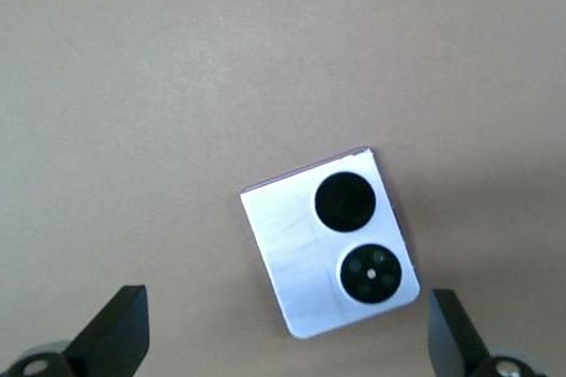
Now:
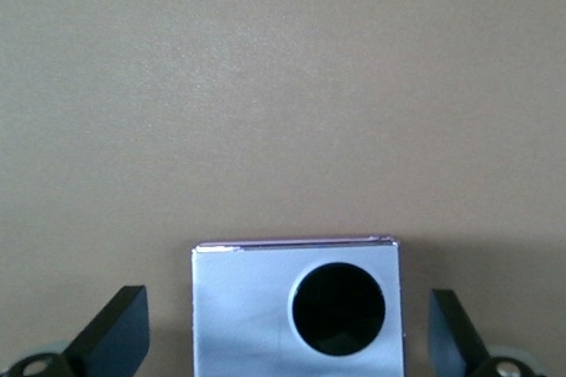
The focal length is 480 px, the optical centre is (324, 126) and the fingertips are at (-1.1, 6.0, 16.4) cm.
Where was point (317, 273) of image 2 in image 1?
[324, 183]
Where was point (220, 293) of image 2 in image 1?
[267, 216]
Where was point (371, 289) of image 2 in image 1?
[362, 183]
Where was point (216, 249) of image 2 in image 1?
[254, 189]
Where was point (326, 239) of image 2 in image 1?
[325, 160]
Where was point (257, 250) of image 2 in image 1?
[281, 180]
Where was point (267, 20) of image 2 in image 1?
[239, 29]
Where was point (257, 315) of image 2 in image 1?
[295, 222]
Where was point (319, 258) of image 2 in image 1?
[323, 173]
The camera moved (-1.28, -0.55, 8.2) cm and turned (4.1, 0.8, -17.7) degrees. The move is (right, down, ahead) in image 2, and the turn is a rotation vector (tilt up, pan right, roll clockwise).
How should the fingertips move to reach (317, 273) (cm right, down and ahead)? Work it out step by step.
Same point in image 1: (324, 183)
Lens distortion: small
Corrected for the turn = (324, 183) rotated by (-4.1, -0.8, 17.7) degrees = (295, 214)
Disparity in y = 214 − 273 = -59 px
Pixels from centre = 214 − 126 = 88 px
Depth = (focal length × move down − pixels from centre × move ahead) / disparity = (480 × (-0.55) − 88 × 8.2) / (-59) = (-264 − 721.6) / (-59) = -985.6 / (-59) = 16.7 cm
Right of the camera = (x − centre x) × depth / focal length = (317 − 324) × 16.7 / 480 = -0.2 cm
Down from the camera = (y − centre y) × depth / focal length = (273 − 126) × 16.7 / 480 = 5.1 cm
Offset = (right, down, depth) − fingertips = (-0.2, 5.1, 16.7) − (-1.1, 6.0, 16.4) = (0.9, -0.9, 0.3) cm
Between the fingers? yes
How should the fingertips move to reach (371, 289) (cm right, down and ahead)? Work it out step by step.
Same point in image 1: (362, 183)
Lens distortion: small
Corrected for the turn = (362, 183) rotated by (-4.1, -0.8, 17.7) degrees = (331, 226)
Disparity in y = 226 − 289 = -63 px
Pixels from centre = 226 − 126 = 100 px
Depth = (focal length × move down − pixels from centre × move ahead) / disparity = (480 × (-0.55) − 100 × 8.2) / (-63) = (-264 − 820) / (-63) = -1084 / (-63) = 17.2 cm
Right of the camera = (x − centre x) × depth / focal length = (371 − 324) × 17.2 / 480 = 1.7 cm
Down from the camera = (y − centre y) × depth / focal length = (289 − 126) × 17.2 / 480 = 5.8 cm
Offset = (right, down, depth) − fingertips = (1.7, 5.8, 17.2) − (-1.1, 6.0, 16.4) = (2.8, -0.2, 0.8) cm
Between the fingers? maybe
